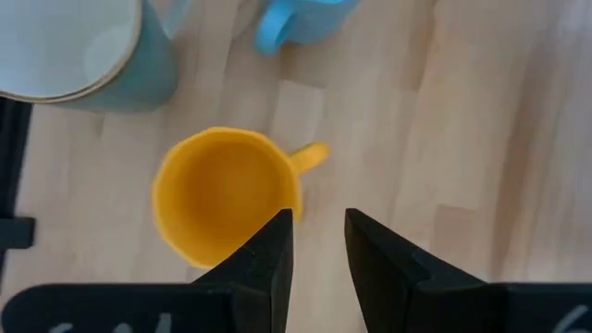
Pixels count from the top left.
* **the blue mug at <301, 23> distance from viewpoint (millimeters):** 219
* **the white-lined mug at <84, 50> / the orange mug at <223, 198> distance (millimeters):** 157
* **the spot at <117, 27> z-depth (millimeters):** 147
